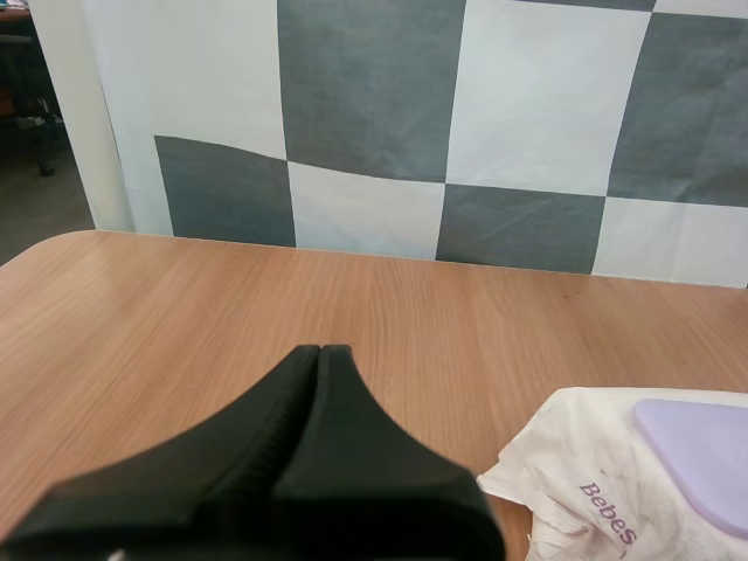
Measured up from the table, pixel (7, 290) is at 0.000m.
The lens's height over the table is 0.225m.
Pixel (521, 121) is 0.135m above the table.
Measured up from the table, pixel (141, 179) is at 0.046m.
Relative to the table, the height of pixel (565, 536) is 0.016m.
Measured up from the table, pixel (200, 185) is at 0.047m.
